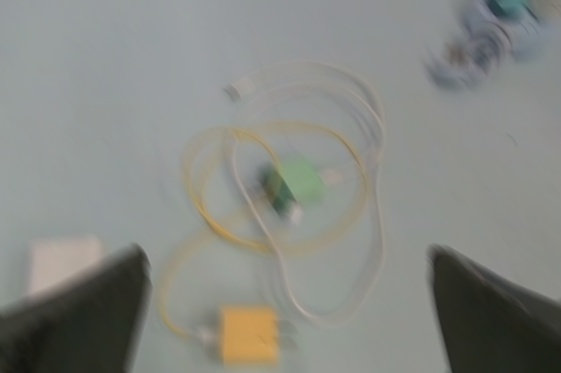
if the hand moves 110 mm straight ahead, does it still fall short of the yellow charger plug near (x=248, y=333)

No

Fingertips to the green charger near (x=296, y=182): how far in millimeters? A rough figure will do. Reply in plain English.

The distance separating the green charger near (x=296, y=182) from the fingertips is 288 mm.

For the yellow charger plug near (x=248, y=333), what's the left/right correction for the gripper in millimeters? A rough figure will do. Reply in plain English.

To be in line with the yellow charger plug near (x=248, y=333), the fingertips should slide 31 mm left.

